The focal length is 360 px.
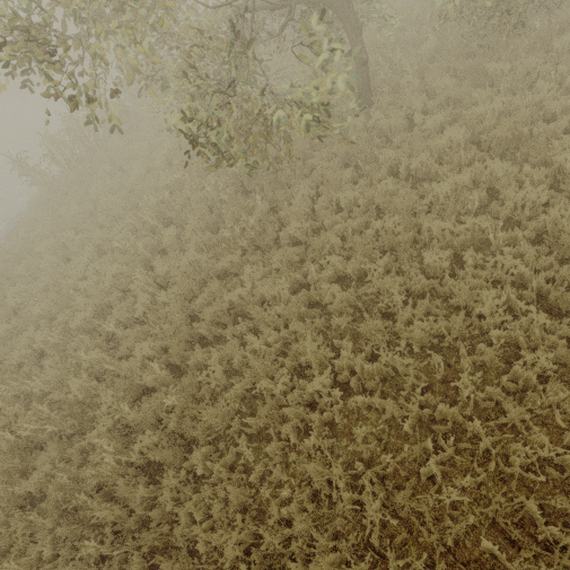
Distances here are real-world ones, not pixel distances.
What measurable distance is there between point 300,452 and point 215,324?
3.27 m

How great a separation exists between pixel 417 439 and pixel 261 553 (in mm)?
2567

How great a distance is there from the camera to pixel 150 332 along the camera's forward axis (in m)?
7.43

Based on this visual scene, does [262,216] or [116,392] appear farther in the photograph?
[262,216]

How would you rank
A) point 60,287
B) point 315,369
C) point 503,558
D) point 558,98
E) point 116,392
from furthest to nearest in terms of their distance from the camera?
point 60,287
point 558,98
point 116,392
point 315,369
point 503,558

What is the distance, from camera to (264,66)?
8.10 meters

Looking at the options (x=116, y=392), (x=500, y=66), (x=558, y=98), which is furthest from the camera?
(x=500, y=66)

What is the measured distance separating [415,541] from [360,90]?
31.6 feet

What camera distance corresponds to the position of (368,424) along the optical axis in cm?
515

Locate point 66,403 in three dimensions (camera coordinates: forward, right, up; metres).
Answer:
(7.62, -4.55, -2.49)

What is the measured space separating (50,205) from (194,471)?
13.8 metres

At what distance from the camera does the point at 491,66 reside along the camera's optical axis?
8.14 metres

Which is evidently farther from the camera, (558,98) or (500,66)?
(500,66)

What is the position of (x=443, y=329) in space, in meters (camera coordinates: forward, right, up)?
(5.13, 2.30, -0.65)

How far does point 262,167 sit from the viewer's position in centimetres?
1005

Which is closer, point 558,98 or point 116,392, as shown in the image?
point 116,392

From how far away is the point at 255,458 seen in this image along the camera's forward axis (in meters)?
5.54

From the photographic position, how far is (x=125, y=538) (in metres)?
5.63

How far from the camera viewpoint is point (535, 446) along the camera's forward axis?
4.10 metres

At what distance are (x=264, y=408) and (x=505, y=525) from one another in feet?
10.9

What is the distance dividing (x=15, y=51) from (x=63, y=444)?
645 centimetres

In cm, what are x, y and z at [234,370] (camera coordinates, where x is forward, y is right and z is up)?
(672, -94, -161)

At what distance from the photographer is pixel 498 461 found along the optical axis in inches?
165
